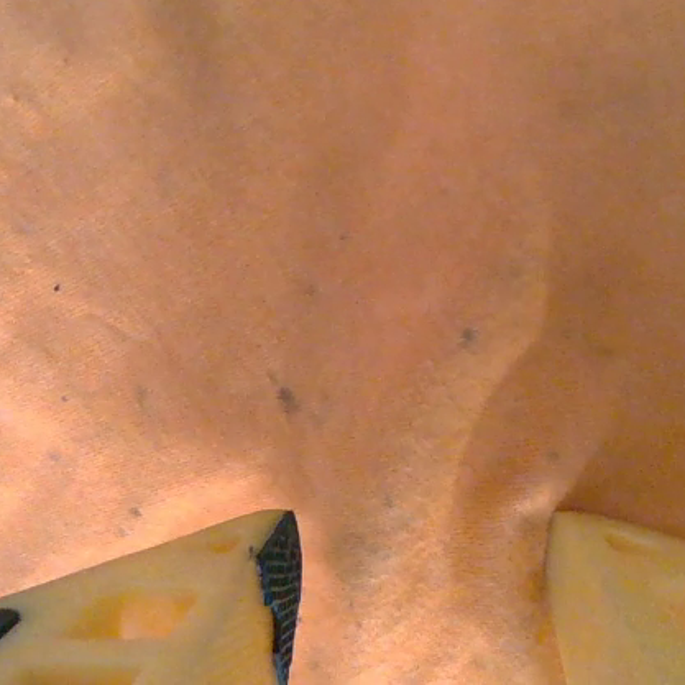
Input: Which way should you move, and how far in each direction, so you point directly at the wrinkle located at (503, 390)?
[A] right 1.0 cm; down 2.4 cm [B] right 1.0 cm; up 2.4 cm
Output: B
